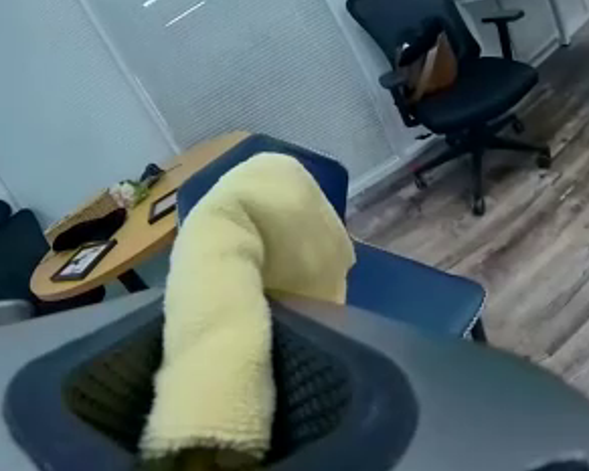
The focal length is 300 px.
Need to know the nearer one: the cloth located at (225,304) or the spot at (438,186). The cloth located at (225,304) is nearer.
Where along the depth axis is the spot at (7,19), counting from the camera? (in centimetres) Close to 85 cm.
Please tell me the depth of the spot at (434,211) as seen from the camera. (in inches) 56 in from the camera.
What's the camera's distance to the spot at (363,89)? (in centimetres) 151 cm from the camera.
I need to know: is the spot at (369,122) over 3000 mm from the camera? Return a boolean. False
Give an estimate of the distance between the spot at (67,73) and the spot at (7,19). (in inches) Close to 20 in.
